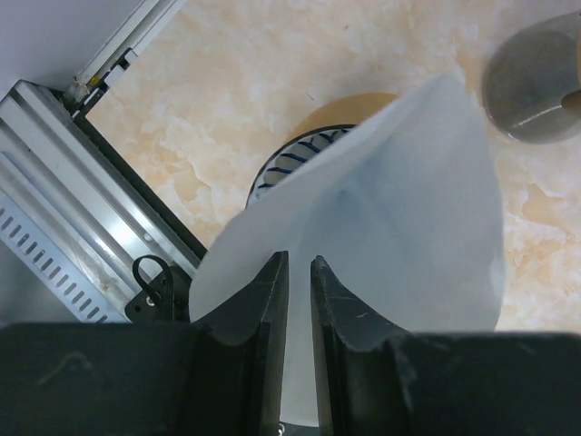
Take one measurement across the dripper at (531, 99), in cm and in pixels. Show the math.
Actual span ≈ 8.8 cm
Opposite edges: (531, 26), (531, 142)
Apparent span = 142 - 26 = 116 px
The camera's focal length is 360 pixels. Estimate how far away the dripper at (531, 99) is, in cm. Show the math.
Depth = focal length × actual span / apparent span = 360 × 8.8 / 116 = 27.3 cm
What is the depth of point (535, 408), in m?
0.029
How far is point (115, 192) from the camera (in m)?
0.327
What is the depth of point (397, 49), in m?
0.284
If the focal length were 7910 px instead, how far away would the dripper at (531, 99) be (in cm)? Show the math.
Depth = focal length × actual span / apparent span = 7910 × 8.8 / 116 = 600.1 cm
